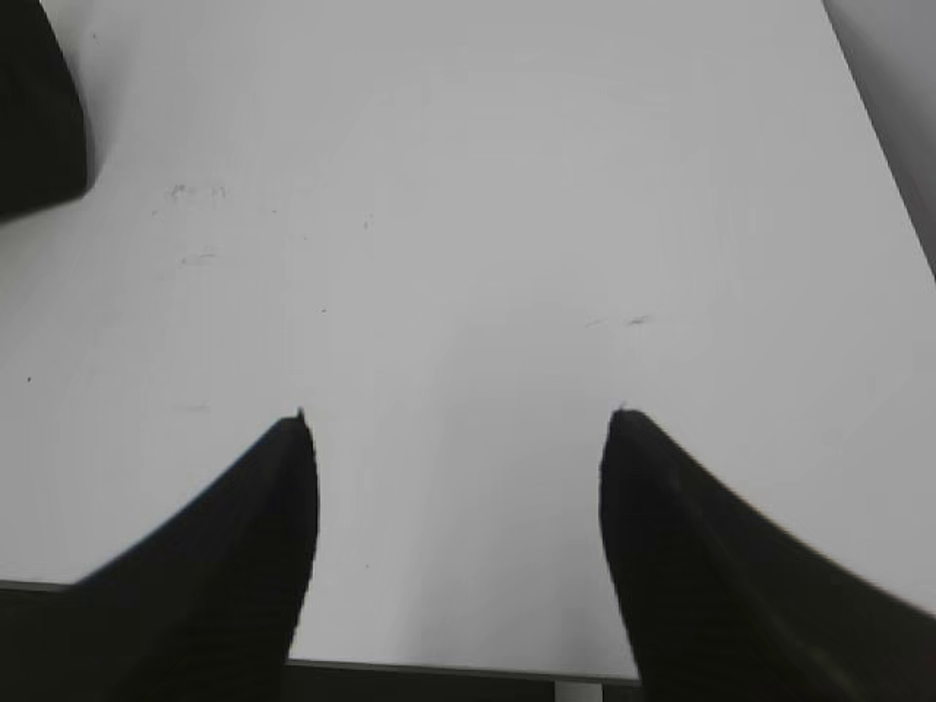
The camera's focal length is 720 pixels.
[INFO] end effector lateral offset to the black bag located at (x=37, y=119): Left 22.7 centimeters
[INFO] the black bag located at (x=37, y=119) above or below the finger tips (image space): Above
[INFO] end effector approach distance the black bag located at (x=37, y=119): 31.3 centimeters
